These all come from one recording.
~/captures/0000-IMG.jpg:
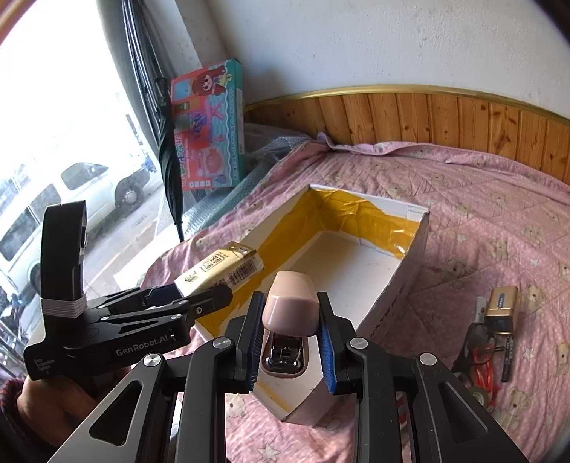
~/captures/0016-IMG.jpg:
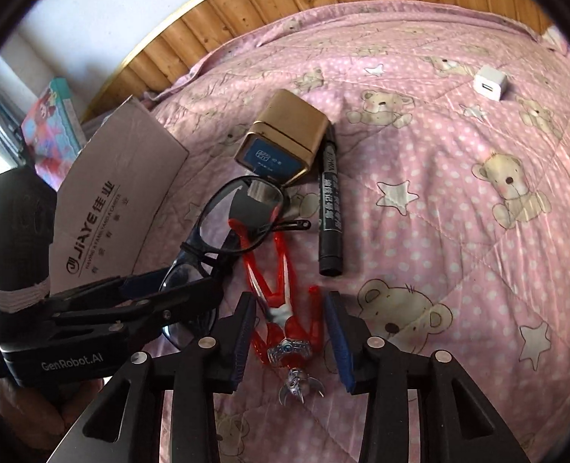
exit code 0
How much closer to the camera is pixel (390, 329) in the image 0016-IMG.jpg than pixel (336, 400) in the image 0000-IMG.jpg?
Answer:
12.9 centimeters
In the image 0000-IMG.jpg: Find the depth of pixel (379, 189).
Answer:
52.7 centimeters
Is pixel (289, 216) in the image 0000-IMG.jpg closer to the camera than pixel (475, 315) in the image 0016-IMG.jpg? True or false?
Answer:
False
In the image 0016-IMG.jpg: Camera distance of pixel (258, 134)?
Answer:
13.4 centimeters
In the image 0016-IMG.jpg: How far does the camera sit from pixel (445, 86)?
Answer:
15.7 centimeters
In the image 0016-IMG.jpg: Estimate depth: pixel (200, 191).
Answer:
22.9 centimeters
